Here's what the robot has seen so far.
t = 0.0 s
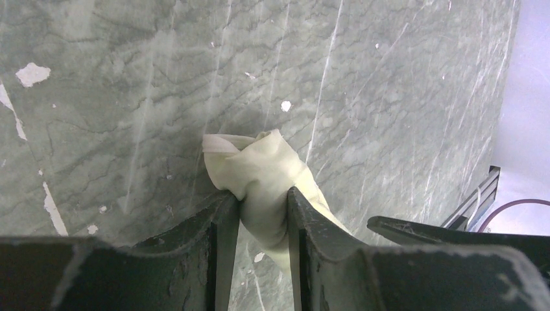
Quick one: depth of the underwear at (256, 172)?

about 12.4 cm

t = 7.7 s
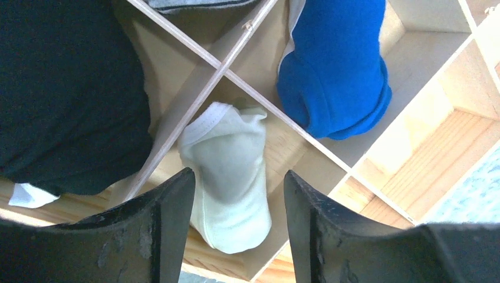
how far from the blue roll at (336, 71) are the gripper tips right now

about 7.8 cm

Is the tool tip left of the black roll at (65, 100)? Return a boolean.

false

